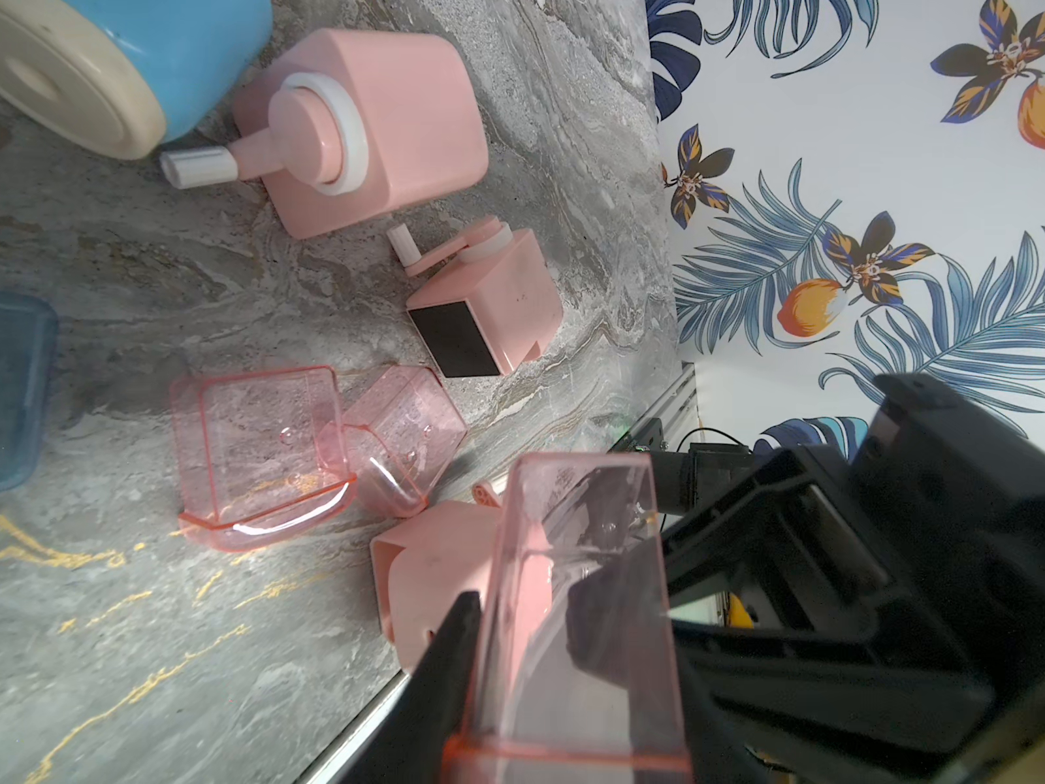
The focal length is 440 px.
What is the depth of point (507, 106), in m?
0.330
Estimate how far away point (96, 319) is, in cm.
14.3
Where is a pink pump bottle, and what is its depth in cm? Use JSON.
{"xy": [359, 123], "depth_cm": 14.3}
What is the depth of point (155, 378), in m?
0.155
